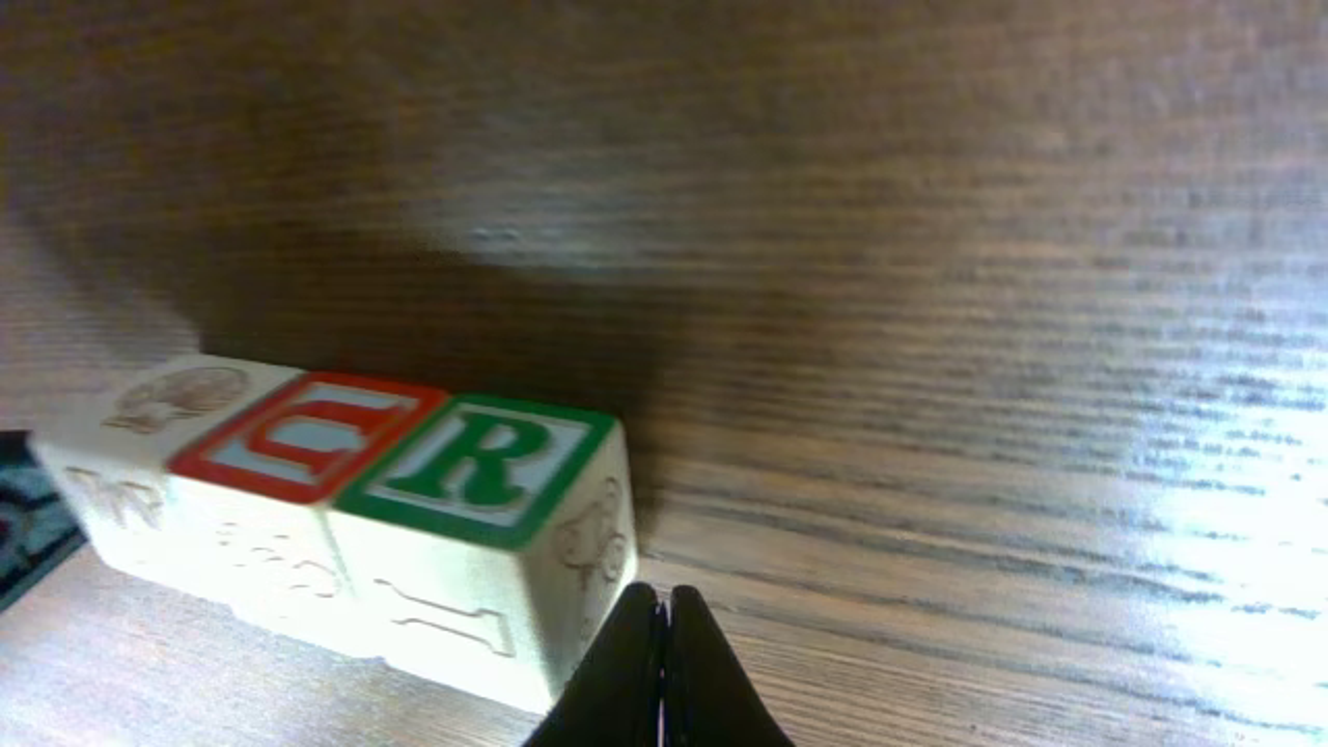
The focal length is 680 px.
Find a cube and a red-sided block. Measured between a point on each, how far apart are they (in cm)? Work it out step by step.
Cube: pixel (482, 526), depth ~ 8.1 cm
Red-sided block: pixel (301, 443), depth ~ 9.8 cm
Gap in the image plane ~ 3.2 cm
Depth gap = 9.8 - 8.1 = 1.7 cm
Straight-line distance = sqrt(gap in the image plane**2 + depth gap**2) = sqrt(3.2**2 + 1.7**2) = 3.6 cm
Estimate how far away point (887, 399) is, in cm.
8.4
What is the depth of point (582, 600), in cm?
9.2
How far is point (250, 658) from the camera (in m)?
0.19
